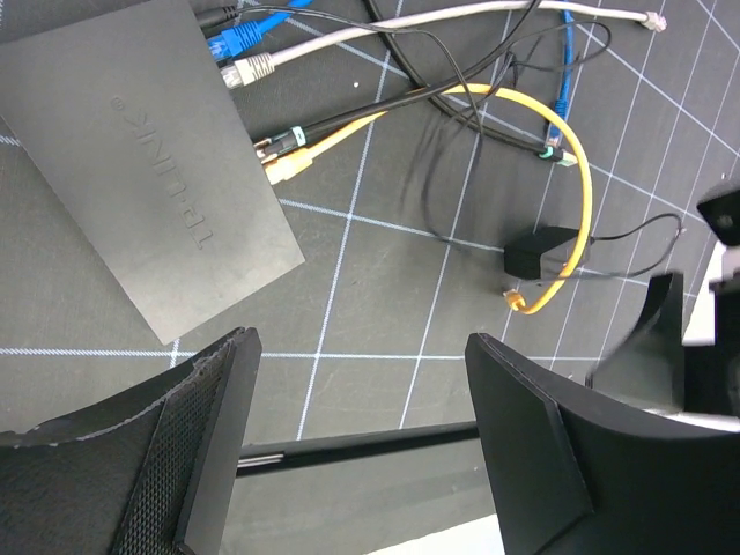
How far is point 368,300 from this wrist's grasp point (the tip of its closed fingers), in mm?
212

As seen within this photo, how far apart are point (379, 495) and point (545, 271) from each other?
259mm

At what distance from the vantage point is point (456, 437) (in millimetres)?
470

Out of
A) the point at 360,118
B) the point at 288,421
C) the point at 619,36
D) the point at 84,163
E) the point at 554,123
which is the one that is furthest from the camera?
the point at 619,36

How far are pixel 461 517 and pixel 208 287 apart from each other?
40.5 cm

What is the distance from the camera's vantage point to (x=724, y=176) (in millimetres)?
662

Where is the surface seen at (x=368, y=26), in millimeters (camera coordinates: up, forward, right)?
(167, 296, -2)

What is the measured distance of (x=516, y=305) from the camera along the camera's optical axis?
44.6 cm

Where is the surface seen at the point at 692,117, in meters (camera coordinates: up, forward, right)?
(0.206, 0.567, 0.405)

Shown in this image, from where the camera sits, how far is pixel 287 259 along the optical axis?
0.938 ft

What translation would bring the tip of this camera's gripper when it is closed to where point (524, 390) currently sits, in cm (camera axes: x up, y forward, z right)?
(-0.5, -5.5, 3.5)

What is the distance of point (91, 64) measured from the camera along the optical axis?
0.679ft

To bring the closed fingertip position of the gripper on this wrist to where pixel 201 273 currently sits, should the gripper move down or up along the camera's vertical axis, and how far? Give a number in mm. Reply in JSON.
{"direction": "up", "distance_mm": 22}

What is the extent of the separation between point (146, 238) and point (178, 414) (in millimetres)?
178

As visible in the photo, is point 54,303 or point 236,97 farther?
point 236,97

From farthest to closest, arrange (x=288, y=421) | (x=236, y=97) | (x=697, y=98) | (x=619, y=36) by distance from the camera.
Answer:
(x=697, y=98), (x=619, y=36), (x=288, y=421), (x=236, y=97)

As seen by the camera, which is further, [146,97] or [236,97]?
[236,97]

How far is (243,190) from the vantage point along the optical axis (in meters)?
0.260

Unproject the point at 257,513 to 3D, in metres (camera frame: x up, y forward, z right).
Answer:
(-0.183, 0.352, -0.089)

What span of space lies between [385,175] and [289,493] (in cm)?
26.3

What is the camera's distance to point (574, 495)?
7.3cm

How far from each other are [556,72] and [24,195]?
0.418 meters

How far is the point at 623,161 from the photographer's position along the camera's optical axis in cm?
50.8

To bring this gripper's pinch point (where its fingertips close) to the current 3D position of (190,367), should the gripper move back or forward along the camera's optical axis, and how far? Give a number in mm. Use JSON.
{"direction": "back", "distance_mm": 43}

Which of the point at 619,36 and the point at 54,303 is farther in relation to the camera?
the point at 619,36

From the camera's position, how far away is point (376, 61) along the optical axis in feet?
1.025

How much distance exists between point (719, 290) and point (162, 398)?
0.335 m
